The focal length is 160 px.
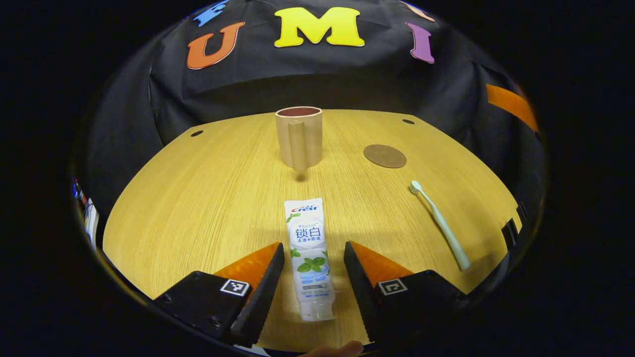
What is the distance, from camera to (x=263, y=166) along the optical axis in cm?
26.7

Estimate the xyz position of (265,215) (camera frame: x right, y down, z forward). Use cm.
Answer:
(-6.3, 4.6, 18.9)

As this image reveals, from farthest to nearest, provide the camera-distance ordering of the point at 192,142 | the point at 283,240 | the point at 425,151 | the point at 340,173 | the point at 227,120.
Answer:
the point at 227,120
the point at 192,142
the point at 425,151
the point at 340,173
the point at 283,240

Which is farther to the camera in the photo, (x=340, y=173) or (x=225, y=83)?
(x=225, y=83)

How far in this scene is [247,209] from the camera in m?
0.194

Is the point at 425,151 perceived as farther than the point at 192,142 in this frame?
No

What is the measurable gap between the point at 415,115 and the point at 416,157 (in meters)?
0.489

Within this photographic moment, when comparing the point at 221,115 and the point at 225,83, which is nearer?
the point at 225,83

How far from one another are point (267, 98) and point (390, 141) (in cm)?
47.6

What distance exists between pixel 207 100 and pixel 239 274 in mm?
714

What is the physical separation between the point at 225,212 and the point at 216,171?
12.0cm

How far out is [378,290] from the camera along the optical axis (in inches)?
2.56

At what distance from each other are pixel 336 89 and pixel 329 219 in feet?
1.824

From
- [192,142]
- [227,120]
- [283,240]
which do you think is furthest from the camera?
[227,120]

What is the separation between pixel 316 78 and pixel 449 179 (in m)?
0.553

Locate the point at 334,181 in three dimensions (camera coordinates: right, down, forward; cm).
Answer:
(2.8, -0.3, 23.5)

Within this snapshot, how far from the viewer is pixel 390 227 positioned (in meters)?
0.172

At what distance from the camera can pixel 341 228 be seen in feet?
0.572

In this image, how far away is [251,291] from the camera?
6.7 centimetres

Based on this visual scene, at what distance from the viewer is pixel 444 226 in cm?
15.3

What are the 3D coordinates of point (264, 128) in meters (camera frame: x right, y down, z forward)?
(-0.143, -0.174, 0.406)

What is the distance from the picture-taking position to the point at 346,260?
0.135 metres

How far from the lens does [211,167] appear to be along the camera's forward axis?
0.271 m
